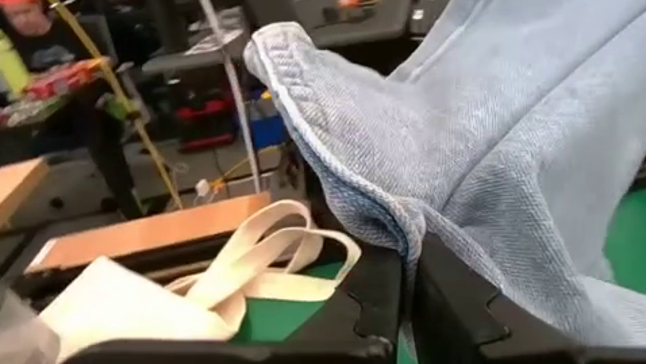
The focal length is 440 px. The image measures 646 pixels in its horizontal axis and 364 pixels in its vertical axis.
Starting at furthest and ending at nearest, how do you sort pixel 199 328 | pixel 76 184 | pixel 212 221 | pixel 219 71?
pixel 76 184 → pixel 219 71 → pixel 212 221 → pixel 199 328

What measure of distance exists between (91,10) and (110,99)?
99.0 cm

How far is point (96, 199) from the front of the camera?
245.2 centimetres

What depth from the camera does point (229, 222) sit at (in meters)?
0.539

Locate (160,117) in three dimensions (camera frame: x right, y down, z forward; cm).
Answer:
(-104.0, -41.7, 287.5)

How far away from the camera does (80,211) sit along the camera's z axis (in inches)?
95.01

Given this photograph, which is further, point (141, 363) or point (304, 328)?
point (304, 328)

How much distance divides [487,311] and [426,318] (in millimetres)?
17

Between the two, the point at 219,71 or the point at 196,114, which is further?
the point at 196,114

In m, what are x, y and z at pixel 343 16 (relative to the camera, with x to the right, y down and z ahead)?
(0.038, -0.289, 0.765)

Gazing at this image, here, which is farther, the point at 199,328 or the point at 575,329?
the point at 199,328

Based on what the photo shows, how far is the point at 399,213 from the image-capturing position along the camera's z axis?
9.0cm

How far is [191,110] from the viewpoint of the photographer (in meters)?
2.856

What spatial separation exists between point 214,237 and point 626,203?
44.3cm

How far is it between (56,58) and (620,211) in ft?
8.725

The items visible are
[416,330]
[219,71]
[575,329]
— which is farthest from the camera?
[219,71]

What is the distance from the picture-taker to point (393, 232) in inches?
3.61

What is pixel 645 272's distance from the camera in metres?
0.345

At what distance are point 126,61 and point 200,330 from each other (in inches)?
102.97

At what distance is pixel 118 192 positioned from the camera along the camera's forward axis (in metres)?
2.154

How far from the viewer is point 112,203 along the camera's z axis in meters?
2.370

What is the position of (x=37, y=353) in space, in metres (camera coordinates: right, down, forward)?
(-0.230, 0.138, 0.365)

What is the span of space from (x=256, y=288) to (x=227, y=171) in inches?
82.69
